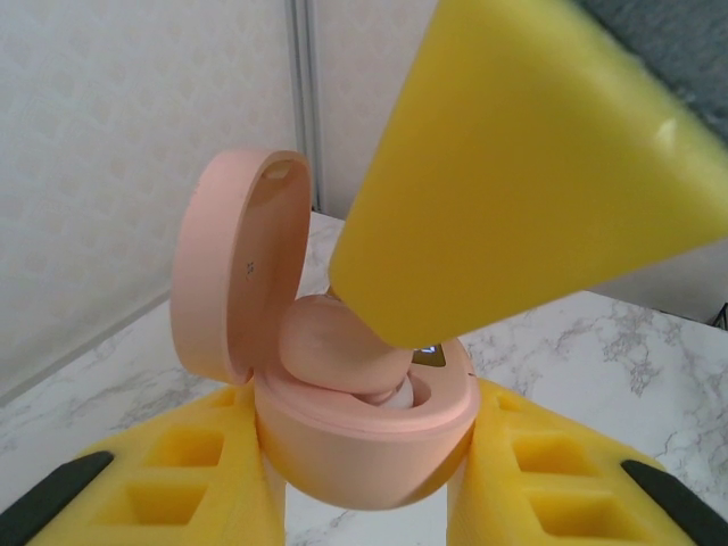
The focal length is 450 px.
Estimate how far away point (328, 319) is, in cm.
6.7
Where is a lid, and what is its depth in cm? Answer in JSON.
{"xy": [218, 289], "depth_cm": 5.9}
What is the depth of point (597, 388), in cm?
50.6
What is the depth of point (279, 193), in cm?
8.4
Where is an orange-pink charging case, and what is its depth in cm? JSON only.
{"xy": [355, 454], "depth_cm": 6.2}
